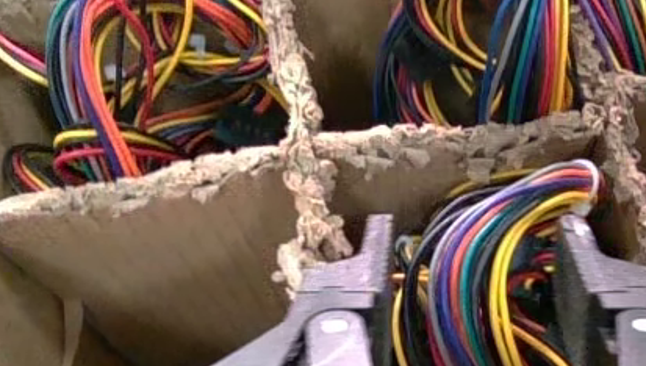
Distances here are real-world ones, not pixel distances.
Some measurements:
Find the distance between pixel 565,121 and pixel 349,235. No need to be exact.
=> Estimated: 7 cm.
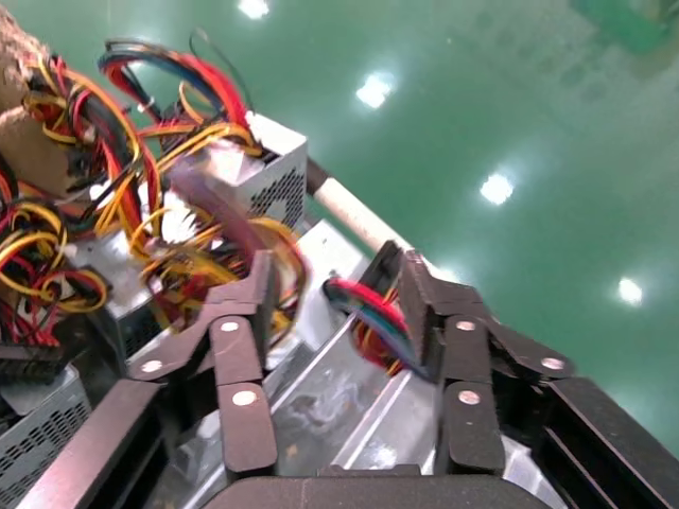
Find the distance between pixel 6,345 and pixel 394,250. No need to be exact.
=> Estimated: 24 cm.
